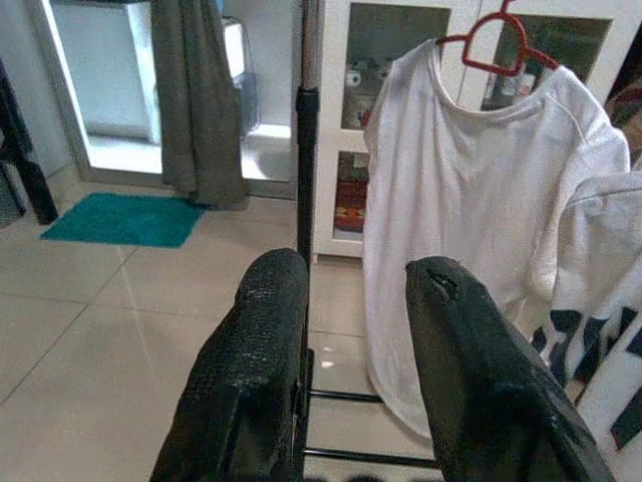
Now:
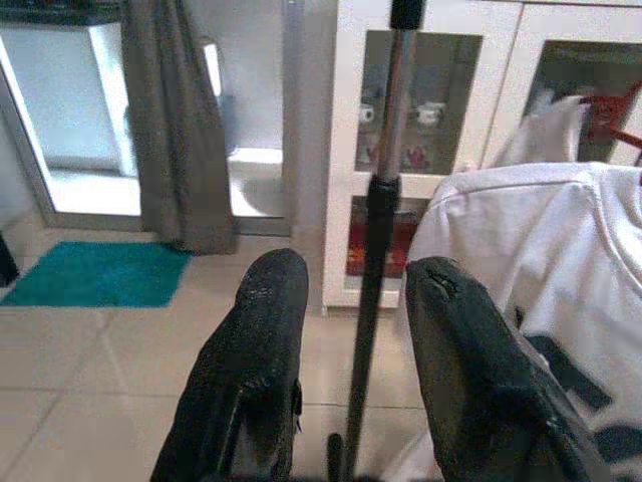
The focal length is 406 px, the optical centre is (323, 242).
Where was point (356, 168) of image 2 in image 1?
[343, 126]
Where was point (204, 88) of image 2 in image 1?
[219, 58]
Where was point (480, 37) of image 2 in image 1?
[448, 10]
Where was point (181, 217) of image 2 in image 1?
[196, 173]
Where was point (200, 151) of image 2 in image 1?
[214, 114]
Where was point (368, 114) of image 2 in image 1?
[355, 79]
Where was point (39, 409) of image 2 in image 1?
[70, 315]
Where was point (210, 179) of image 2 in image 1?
[222, 139]
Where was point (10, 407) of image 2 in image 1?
[48, 312]
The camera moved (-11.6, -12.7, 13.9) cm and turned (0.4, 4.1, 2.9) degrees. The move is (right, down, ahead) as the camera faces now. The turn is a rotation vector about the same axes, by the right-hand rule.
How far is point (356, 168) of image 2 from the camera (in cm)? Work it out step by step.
In image 1: (343, 126)
Lens distortion: small
Corrected for the turn = (343, 126) rotated by (-0.4, -4.1, -2.9) degrees = (308, 129)
Parallax in x = 308 − 356 = -48 px
Pixels from centre = 308 − 323 = -15 px
Depth = (focal length × move right − pixels from centre × move ahead) ÷ parallax = (406 × (-11.6) − (-15) × 13.9) ÷ (-48) = (-4709.6 − (-208.5)) ÷ (-48) = -4501.1 ÷ (-48) = 93.8 cm
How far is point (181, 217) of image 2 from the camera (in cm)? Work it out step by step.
In image 1: (196, 173)
Lens distortion: small
Corrected for the turn = (196, 173) rotated by (-0.4, -4.1, -2.9) degrees = (160, 182)
Parallax in y = 182 − 217 = -35 px
Pixels from centre = 182 − 242 = -60 px
Depth = (focal length × move down − pixels from centre × move ahead) ÷ parallax = (406 × (-12.7) − (-60) × 13.9) ÷ (-35) = (-5156.2 − (-834)) ÷ (-35) = -4322.2 ÷ (-35) = 123.5 cm
